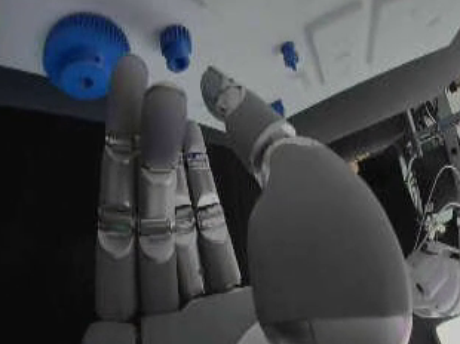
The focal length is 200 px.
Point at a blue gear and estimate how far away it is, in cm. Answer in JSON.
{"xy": [82, 55], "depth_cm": 8.6}
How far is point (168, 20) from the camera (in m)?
0.109
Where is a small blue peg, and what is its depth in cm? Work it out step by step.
Position in the image: (175, 45)
Endpoints: (175, 25), (175, 71)
Apparent span = 71 - 25 = 46 px
Actual span ≈ 2.5 cm
Depth = focal length · actual span / apparent span = 200 · 2.5 / 46 = 10.9 cm
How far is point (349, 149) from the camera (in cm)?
122.6
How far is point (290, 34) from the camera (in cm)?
15.0
